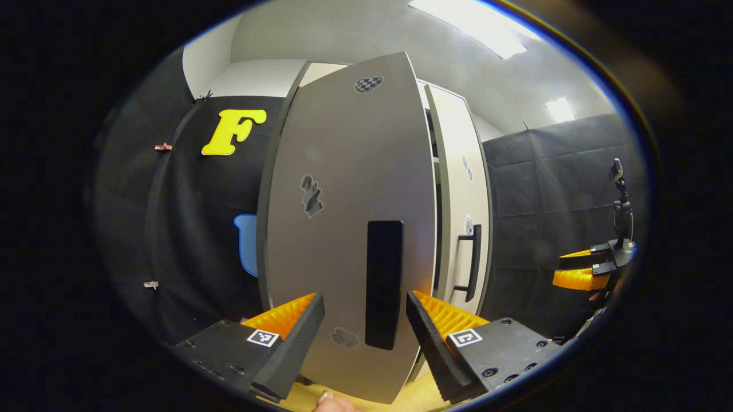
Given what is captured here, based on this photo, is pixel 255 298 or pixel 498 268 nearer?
pixel 255 298

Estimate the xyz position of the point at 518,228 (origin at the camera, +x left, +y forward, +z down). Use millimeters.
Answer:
(-1058, 936, 153)

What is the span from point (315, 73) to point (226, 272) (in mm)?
906

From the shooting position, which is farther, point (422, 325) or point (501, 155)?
point (501, 155)

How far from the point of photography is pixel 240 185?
0.668m

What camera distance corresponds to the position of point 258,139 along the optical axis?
717 millimetres

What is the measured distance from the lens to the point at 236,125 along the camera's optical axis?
0.656m

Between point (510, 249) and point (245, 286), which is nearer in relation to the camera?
point (245, 286)

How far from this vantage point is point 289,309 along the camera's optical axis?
0.104m

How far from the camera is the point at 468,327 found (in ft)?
0.235

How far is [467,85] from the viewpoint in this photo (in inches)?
51.20

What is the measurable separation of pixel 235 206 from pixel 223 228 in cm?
12.1

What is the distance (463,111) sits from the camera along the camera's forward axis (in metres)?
0.437

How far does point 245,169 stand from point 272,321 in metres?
0.822

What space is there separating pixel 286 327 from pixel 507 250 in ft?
4.743

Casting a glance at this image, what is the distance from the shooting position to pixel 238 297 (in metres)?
0.594

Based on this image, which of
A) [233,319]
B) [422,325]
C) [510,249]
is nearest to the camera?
[422,325]

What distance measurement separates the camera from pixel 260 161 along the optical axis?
719mm

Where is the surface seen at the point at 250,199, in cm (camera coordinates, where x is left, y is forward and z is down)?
(50.3, 68.9, -4.3)

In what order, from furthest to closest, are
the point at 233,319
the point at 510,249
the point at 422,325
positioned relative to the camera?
the point at 510,249
the point at 233,319
the point at 422,325

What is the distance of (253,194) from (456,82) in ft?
6.989

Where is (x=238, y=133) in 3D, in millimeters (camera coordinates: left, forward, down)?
(620, 664, -416)
